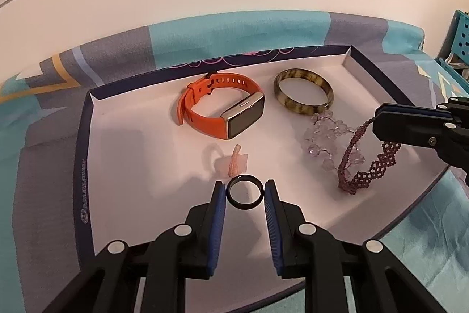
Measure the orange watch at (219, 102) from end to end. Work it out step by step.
True span ≈ 6.6 cm
Endpoints: (185, 90), (259, 117)
Span in pixels = √((259 − 185)² + (117 − 90)²) = 79 px
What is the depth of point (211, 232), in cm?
7.9
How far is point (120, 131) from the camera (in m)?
0.168
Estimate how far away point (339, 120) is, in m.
0.196
